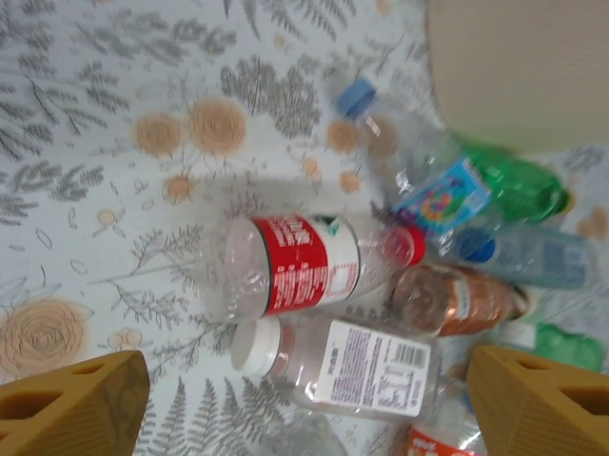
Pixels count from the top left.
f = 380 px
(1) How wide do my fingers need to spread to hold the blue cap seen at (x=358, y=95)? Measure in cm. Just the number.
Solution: 3
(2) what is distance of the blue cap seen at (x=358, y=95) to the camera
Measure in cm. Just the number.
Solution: 29
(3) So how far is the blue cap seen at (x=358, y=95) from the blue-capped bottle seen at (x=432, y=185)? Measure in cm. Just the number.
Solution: 9
